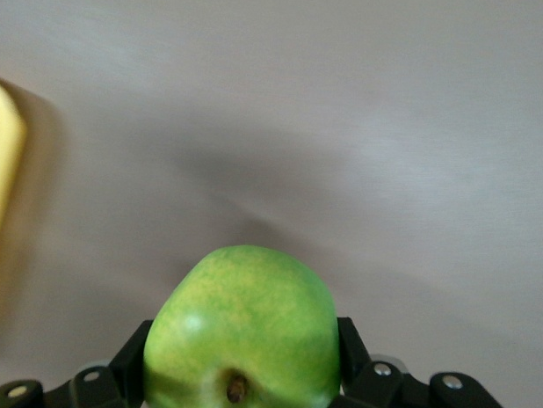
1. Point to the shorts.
I can't find the shorts in this picture.
2. Next: pixel (x=66, y=216) or pixel (x=370, y=83), which is closer to the camera?
Pixel (x=370, y=83)
3. Nearer to camera: pixel (x=415, y=380), or pixel (x=474, y=25)?
Pixel (x=415, y=380)
4. Give the pixel coordinates of the green apple.
(x=242, y=326)
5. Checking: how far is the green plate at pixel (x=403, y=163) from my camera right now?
I can't find the green plate in this picture.
